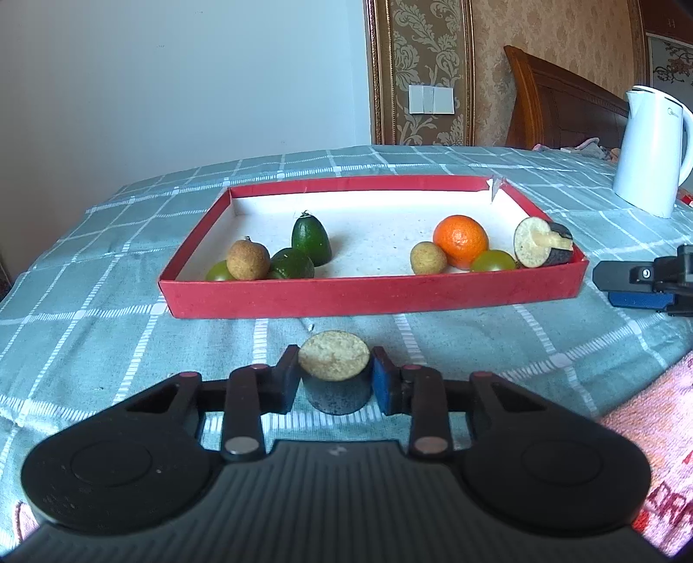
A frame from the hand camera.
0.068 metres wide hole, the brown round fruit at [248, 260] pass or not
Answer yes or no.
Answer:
yes
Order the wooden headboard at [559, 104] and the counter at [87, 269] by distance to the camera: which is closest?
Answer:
the counter
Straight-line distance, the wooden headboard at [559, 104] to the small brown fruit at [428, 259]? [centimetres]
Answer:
around 138.8 centimetres
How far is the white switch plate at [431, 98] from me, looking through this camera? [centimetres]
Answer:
around 84.1 centimetres
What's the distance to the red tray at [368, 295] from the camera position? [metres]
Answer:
around 0.193 metres
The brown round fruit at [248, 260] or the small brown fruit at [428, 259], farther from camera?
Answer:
the small brown fruit
